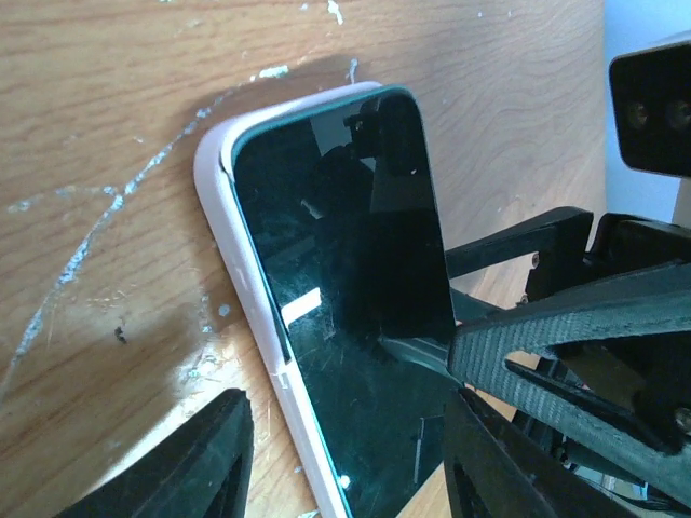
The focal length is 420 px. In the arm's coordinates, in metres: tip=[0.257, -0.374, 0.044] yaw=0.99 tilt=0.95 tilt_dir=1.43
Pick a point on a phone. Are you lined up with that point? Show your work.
Phone: pixel (315, 189)
Spot straight below the gripper: (269, 387)
Offset right in the image ≈ 0.010 m
Offset up in the image ≈ 0.052 m
Image right, in the arm's axes = (cos(yaw), sin(yaw)) = (cos(0.99), sin(0.99)) = (0.549, 0.836)
Image up, in the arm's axes = (-sin(yaw), cos(yaw)) = (-0.836, 0.549)
Move = offset right × image right + offset up × image up = 0.010 × (0.549, 0.836) + 0.052 × (-0.836, 0.549) = (-0.038, 0.037) m
New position = tip + move = (0.257, -0.374) + (-0.038, 0.037) = (0.219, -0.337) m
Length of the move = √((-0.038)² + 0.037²) = 0.053 m
Lined up (within 0.02 m)? 0.053 ≥ 0.02, so no
